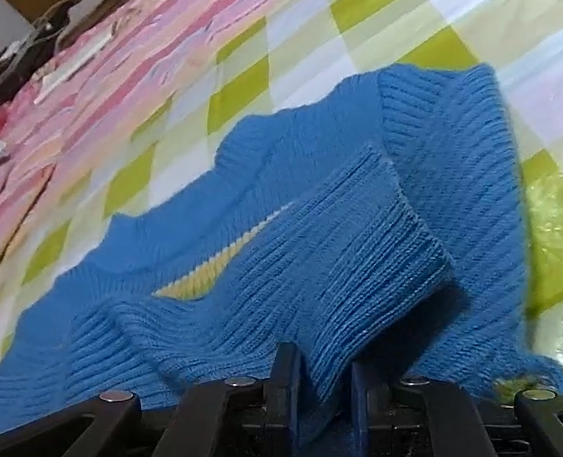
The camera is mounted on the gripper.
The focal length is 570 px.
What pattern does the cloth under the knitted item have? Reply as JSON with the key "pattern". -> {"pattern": "checked"}
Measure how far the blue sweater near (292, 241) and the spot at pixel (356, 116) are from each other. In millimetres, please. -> 102
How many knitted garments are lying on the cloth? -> There is one knitted garment on the cloth.
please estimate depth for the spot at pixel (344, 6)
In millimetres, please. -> 355
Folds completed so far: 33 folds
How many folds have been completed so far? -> 33 folds
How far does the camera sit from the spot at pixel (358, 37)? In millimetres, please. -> 314
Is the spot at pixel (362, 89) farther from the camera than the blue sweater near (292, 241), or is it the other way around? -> spot at pixel (362, 89)
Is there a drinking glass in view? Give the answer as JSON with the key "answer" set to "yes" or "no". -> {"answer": "no"}
